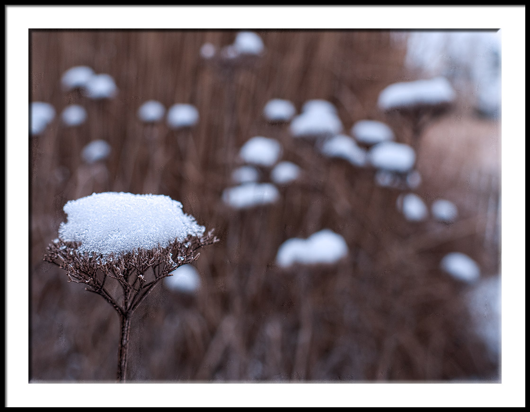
- Hey, how wide's the dried plant at (125, 275) in inches? Leave out the unit.
= 3.0
- Can you estimate how long the snow cap on flower at (126, 222) is in inches? Leave out the unit.
= 2.8
- How long is the out-of-focus snow cap at (416, 94) in actual size in inches? Leave out the unit.
= 3.4
- What's the dried umbel at (125, 261)'s width in inches? Leave out the unit.
= 3.7
